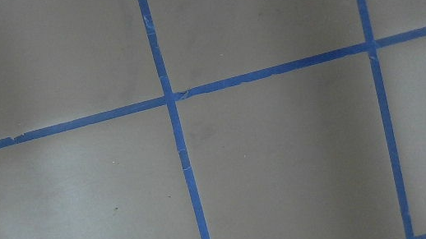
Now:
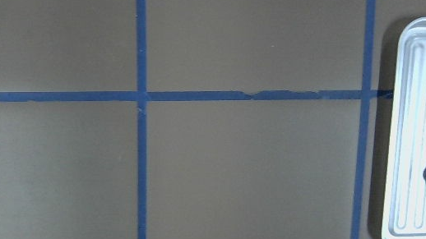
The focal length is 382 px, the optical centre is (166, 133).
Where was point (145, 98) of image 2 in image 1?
[375, 47]
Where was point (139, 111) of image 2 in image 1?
[371, 59]
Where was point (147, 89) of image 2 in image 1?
[375, 38]
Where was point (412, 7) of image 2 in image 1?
out of view
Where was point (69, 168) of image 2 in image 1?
[319, 127]
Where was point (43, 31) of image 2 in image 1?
[272, 10]
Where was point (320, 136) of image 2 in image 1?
out of view
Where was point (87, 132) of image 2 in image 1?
[328, 90]
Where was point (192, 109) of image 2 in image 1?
[419, 44]
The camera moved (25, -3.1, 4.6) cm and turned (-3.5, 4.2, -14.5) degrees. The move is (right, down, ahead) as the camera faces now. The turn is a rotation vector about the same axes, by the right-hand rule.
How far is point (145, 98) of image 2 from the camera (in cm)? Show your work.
In image 1: (375, 47)
Lens distortion: small
Corrected for the turn = (375, 47) rotated by (3.5, -4.2, 14.5) degrees = (359, 77)
Parallax in x = 359 - 145 = 214 px
Pixels from centre = 359 - 166 = 193 px
Depth = (focal length × move right - pixels from centre × move ahead) / parallax = (382 × 25 - 193 × 4.6) / 214 = (9550 - 887.8) / 214 = 8662.2 / 214 = 40.5 cm
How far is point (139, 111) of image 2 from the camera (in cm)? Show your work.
In image 1: (371, 59)
Lens distortion: small
Corrected for the turn = (371, 59) rotated by (3.5, -4.2, 14.5) degrees = (353, 87)
Parallax in x = 353 - 139 = 214 px
Pixels from centre = 353 - 166 = 187 px
Depth = (focal length × move right - pixels from centre × move ahead) / parallax = (382 × 25 - 187 × 4.6) / 214 = (9550 - 860.2) / 214 = 8689.8 / 214 = 40.6 cm
